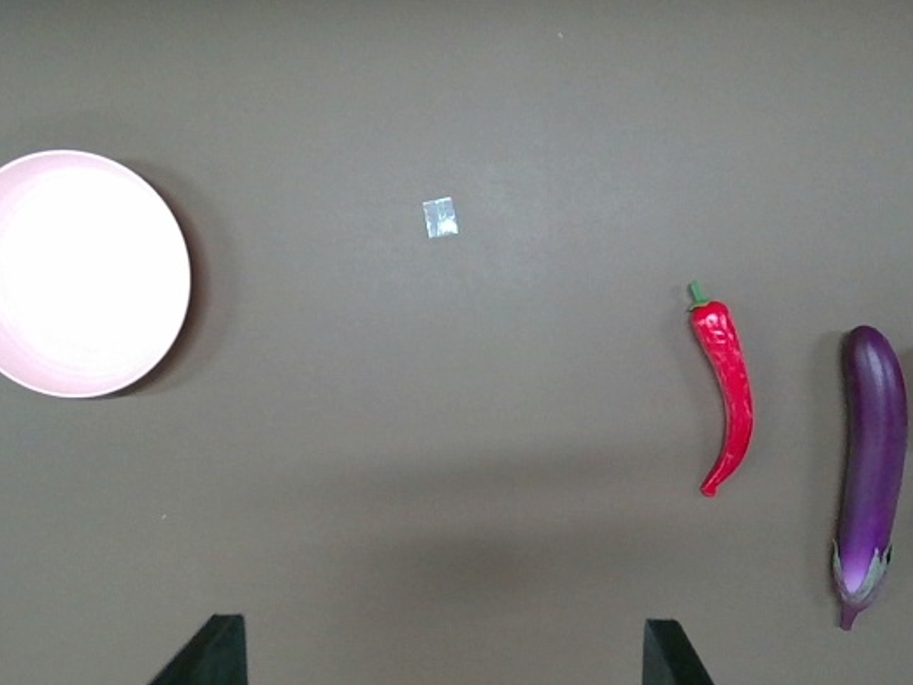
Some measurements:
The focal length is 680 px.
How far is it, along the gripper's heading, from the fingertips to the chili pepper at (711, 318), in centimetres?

Depth-wise, along the approach, the chili pepper at (711, 318) lies in front of the fingers by 37.6 cm.

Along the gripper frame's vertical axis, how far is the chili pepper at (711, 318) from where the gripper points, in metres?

For the arm to point straight at the chili pepper at (711, 318), its up/down shift in the gripper frame is 0.076 m up.

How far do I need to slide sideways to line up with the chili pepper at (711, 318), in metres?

Measured left/right from the fingertips, the chili pepper at (711, 318) sits 0.185 m to the right.

